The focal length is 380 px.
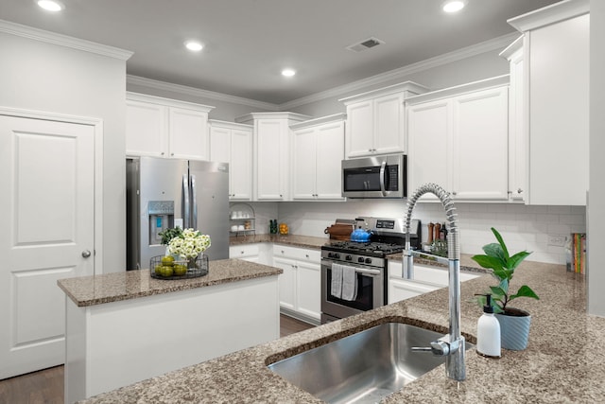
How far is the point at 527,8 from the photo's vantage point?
2785 millimetres

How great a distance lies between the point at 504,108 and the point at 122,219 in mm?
3416

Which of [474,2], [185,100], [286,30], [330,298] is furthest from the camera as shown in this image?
[185,100]

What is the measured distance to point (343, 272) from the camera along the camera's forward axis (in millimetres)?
3719

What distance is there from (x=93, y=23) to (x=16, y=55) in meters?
0.69

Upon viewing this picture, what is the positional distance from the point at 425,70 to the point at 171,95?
2.95m

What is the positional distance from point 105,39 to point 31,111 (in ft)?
2.82

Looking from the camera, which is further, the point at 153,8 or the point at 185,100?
the point at 185,100

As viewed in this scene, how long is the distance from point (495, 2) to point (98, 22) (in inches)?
117

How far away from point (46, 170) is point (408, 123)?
10.5 feet

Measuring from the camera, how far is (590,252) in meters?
1.50

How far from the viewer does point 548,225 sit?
3.07 meters

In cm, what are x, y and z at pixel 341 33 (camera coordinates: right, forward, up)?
(33, 323, 142)

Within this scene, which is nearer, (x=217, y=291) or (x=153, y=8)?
(x=217, y=291)

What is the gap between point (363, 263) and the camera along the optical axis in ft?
11.8

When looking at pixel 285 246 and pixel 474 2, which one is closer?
pixel 474 2

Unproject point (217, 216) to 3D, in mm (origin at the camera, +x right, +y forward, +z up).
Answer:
(-884, 4004, -148)

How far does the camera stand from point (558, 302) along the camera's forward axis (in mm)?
1798

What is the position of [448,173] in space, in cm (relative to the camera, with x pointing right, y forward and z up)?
(126, 332, 25)

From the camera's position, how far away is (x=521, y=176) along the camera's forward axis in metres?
2.85

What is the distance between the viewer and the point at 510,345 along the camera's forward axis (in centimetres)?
119

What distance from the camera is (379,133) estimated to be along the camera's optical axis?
386 centimetres

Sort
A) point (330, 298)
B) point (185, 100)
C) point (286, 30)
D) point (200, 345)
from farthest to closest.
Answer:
point (185, 100), point (330, 298), point (286, 30), point (200, 345)
